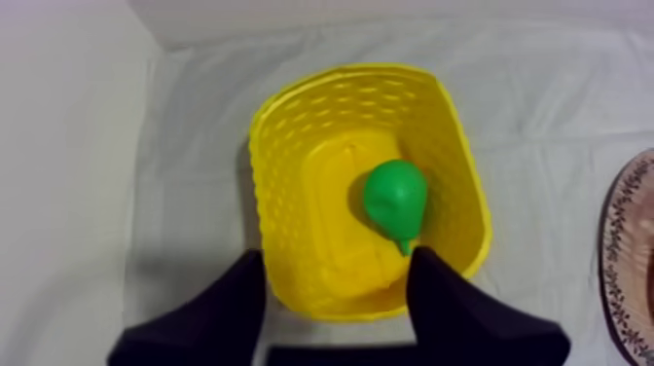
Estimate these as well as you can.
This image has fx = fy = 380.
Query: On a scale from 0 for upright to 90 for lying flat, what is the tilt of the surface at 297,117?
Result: ~5°
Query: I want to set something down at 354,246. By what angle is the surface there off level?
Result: ~1°
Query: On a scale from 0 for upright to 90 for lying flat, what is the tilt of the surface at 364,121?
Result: ~15°
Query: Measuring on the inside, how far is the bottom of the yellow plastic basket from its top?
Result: ~11.0cm
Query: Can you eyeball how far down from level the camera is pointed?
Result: ~69°
